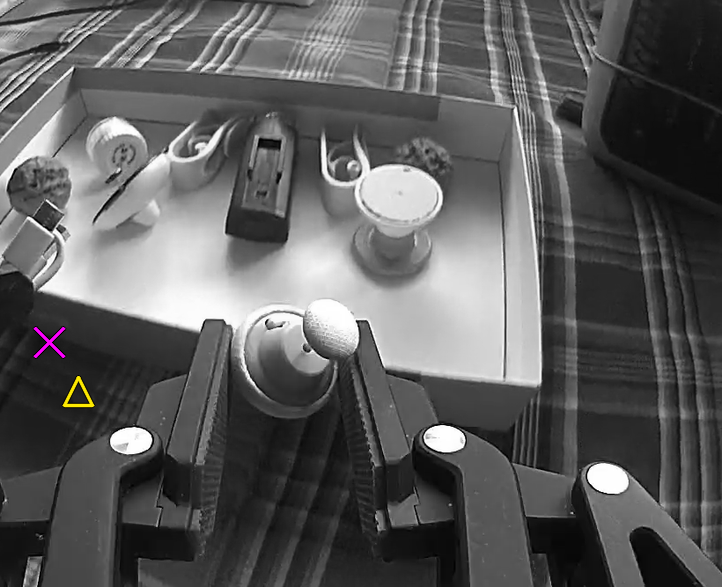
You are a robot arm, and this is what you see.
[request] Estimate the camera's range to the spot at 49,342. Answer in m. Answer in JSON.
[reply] {"answer_m": 0.188}
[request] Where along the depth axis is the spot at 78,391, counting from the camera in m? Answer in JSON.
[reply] {"answer_m": 0.178}
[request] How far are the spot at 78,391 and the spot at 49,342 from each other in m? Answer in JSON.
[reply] {"answer_m": 0.026}
